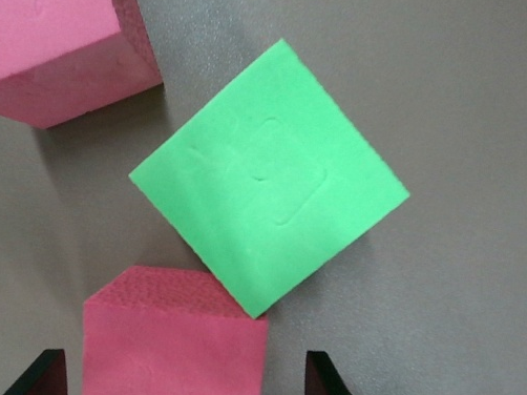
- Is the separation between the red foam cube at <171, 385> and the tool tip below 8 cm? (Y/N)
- Y
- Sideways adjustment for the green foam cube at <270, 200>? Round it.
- Compared with the fingertips, the green foam cube at <270, 200> sits off to the side by 3 cm to the right.
